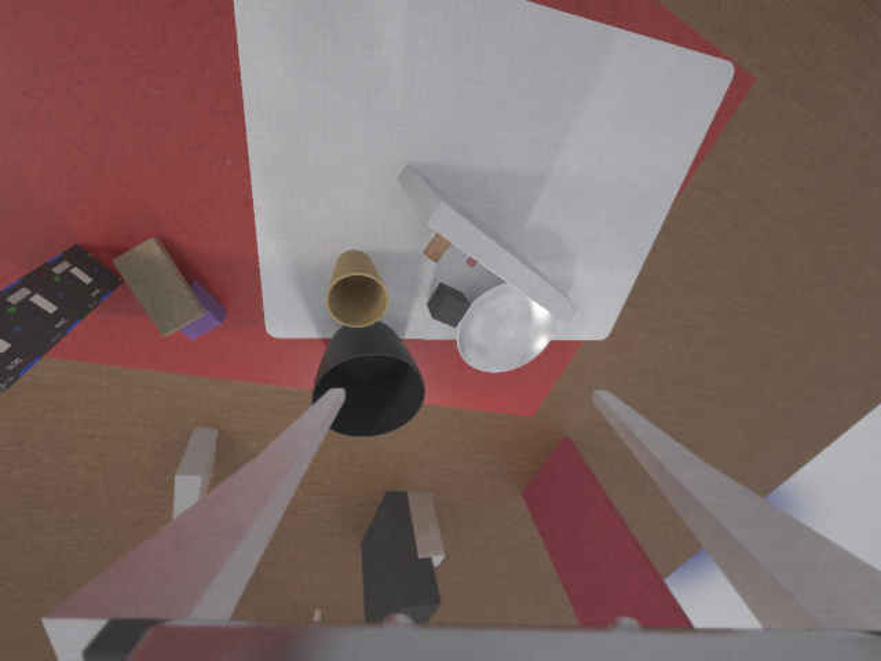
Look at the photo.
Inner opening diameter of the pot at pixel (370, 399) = 152 mm
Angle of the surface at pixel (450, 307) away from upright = 89°
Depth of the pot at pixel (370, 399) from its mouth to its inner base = 115 mm
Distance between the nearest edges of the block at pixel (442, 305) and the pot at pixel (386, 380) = 57 mm
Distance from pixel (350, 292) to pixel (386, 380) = 178 mm
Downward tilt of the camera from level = 54°
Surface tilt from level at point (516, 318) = 0°
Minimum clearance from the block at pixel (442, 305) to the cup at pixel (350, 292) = 95 mm
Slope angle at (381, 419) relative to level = 83°
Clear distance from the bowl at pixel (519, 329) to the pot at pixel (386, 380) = 79 mm
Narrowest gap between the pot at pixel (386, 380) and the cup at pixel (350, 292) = 31 mm
